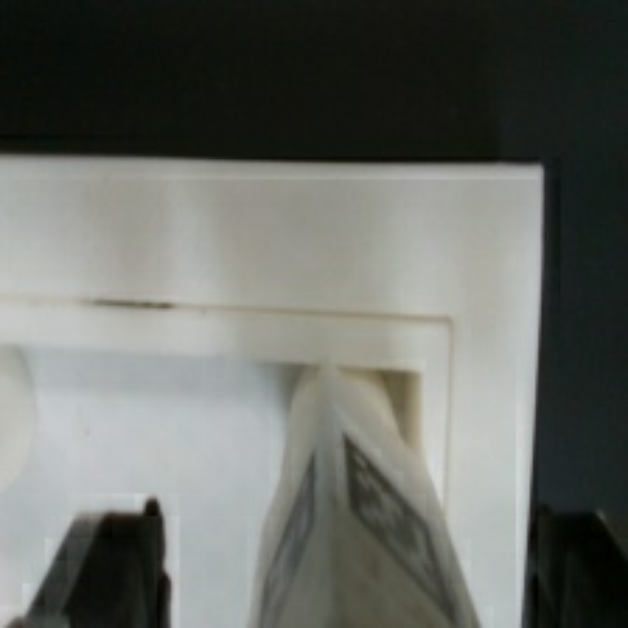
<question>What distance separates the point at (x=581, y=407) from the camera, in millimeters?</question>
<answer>136 millimeters</answer>
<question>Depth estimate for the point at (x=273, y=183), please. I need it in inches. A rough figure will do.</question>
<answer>4 inches</answer>
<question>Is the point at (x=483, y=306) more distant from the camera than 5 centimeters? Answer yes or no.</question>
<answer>yes</answer>
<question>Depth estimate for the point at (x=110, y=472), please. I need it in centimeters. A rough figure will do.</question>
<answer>14 centimeters</answer>
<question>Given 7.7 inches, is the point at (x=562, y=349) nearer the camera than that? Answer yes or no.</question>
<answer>yes</answer>
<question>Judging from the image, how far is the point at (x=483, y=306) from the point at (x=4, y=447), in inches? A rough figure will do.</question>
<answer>5 inches</answer>
